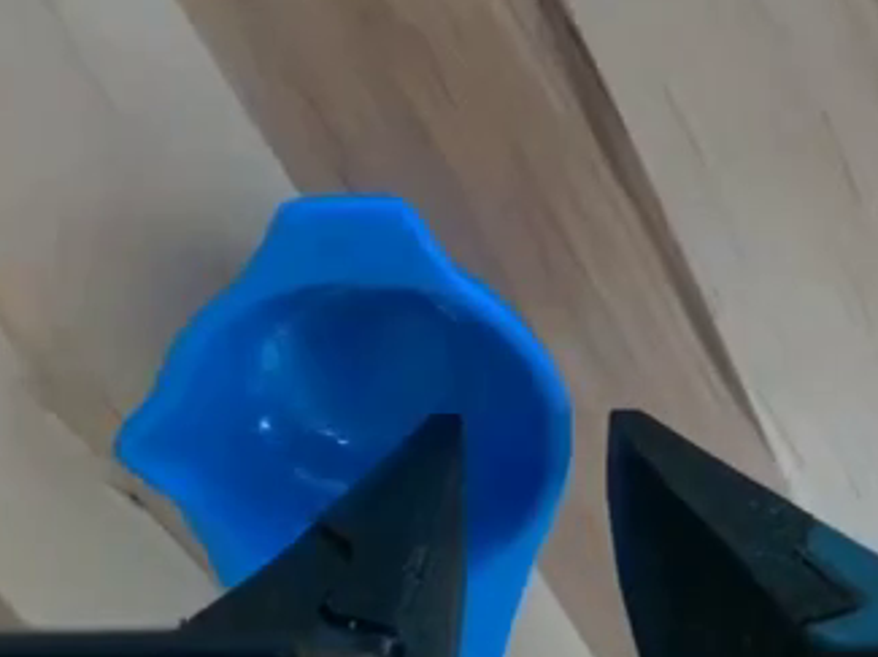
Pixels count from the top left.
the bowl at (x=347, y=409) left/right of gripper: left
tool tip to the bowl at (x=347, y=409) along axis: 23 millimeters
